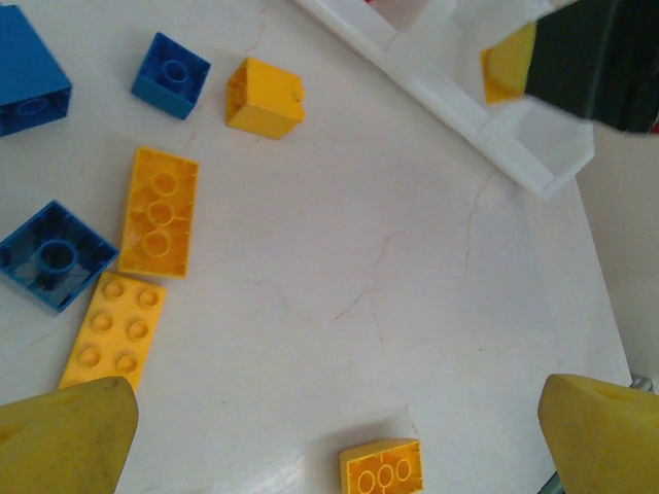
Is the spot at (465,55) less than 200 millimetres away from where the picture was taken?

No.

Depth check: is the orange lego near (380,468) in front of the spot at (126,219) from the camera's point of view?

No.

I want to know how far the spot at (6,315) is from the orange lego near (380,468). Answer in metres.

0.217 metres.

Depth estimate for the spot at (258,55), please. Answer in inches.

11.1 inches.

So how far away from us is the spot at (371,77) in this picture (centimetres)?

35.0 centimetres.

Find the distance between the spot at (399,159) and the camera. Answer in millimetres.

350 millimetres.

